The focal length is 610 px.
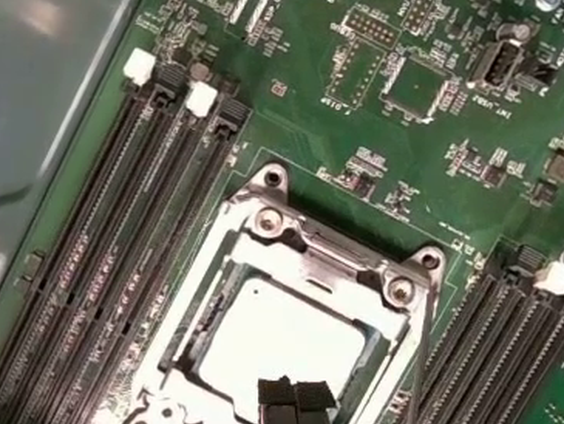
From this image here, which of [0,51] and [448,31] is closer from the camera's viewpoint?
[0,51]

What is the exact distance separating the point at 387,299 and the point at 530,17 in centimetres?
9.7

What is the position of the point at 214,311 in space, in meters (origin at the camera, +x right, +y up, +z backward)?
(-0.022, -0.032, -0.198)

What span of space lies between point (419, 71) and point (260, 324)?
0.302 feet

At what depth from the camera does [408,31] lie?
0.610ft

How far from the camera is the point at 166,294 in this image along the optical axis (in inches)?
7.85

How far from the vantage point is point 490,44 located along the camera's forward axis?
0.605ft

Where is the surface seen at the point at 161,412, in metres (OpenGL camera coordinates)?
(-0.039, -0.064, -0.200)

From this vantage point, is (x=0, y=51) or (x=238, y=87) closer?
(x=0, y=51)

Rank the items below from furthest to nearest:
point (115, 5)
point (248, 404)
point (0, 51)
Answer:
point (248, 404) > point (115, 5) > point (0, 51)

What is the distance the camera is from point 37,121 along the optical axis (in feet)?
0.54

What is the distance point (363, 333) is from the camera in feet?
0.64

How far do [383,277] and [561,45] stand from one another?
0.09m

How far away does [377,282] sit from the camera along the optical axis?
0.638 ft

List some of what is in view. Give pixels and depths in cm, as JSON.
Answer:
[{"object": "cpu cover", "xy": [305, 242], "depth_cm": 19.1}, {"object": "flat green motherboard", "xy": [382, 175], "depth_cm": 19.3}]

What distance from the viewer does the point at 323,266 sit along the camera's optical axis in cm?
19.0

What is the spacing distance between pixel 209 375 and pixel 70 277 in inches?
2.16

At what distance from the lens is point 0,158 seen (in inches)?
6.11
